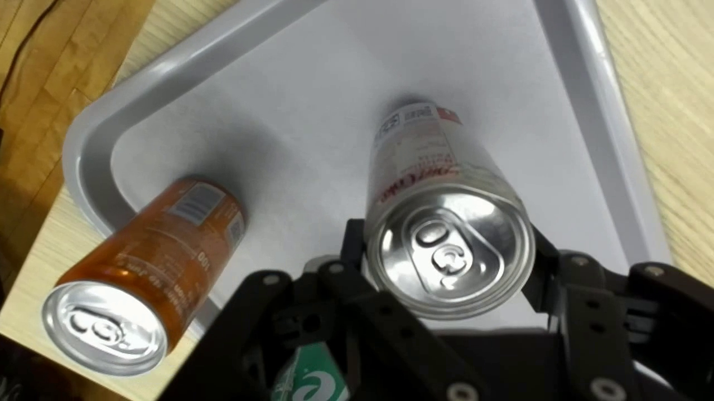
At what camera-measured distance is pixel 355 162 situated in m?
0.24

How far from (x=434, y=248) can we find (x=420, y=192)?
0.02m

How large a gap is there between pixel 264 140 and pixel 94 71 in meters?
0.97

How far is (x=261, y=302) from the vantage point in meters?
0.10

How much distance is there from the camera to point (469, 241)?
0.14 m

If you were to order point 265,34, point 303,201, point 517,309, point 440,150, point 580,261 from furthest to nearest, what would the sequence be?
point 517,309
point 303,201
point 265,34
point 440,150
point 580,261

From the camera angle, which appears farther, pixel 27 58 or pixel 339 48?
pixel 27 58

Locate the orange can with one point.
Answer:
[162, 256]

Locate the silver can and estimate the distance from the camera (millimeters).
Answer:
(445,222), 135 millimeters

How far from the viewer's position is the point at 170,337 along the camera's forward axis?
17.7 cm

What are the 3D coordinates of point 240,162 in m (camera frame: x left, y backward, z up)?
(0.074, -0.249, 0.021)

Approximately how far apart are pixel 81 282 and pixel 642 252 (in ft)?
0.97

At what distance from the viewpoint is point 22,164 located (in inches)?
43.18

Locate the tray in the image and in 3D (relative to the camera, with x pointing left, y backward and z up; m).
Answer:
[313, 122], at (0.027, -0.235, 0.043)

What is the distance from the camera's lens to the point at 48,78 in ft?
3.25

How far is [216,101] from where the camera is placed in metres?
0.23

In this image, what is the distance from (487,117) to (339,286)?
157mm

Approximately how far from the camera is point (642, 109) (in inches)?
8.80

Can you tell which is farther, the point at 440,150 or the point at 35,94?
the point at 35,94

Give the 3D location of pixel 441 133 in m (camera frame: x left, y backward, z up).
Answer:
(-0.033, -0.168, 0.026)
